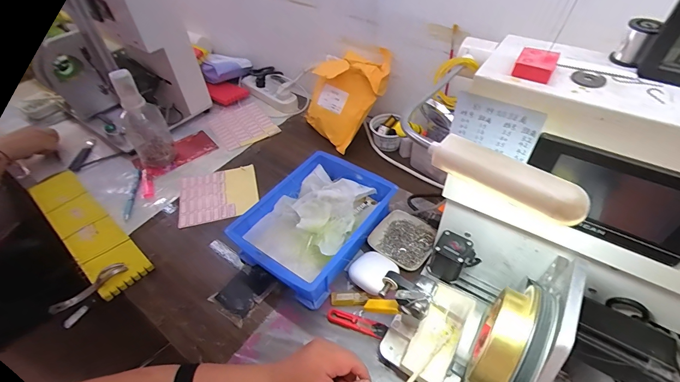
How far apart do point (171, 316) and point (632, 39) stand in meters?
0.64

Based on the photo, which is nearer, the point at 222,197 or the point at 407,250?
the point at 407,250

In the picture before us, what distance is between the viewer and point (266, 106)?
3.077ft

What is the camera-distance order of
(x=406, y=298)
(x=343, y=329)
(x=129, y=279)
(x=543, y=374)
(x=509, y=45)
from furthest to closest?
(x=129, y=279)
(x=343, y=329)
(x=406, y=298)
(x=509, y=45)
(x=543, y=374)

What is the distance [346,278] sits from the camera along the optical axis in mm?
554

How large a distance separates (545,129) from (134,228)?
68.8cm

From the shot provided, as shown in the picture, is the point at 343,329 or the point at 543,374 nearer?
the point at 543,374

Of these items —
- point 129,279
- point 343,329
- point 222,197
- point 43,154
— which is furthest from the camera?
point 43,154

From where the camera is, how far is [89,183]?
76.9cm

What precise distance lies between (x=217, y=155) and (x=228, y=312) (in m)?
0.42

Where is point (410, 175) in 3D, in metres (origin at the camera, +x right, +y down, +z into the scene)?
(0.161, -0.034, 0.773)

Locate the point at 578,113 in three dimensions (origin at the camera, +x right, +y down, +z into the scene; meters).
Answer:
(0.185, -0.060, 0.263)

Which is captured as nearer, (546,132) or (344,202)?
(546,132)

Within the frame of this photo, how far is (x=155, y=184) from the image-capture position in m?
0.74

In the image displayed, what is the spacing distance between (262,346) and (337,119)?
0.50 metres

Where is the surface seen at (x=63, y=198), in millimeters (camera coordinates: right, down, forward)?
(-575, 16, 705)

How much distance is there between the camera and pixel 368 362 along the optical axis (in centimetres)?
46.1

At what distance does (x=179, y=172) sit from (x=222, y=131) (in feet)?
0.55

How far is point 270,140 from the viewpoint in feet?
2.79

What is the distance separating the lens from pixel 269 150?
832 millimetres

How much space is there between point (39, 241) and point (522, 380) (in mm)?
981

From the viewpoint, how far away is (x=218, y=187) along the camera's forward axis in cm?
71.1

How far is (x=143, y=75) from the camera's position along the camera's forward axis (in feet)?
2.75
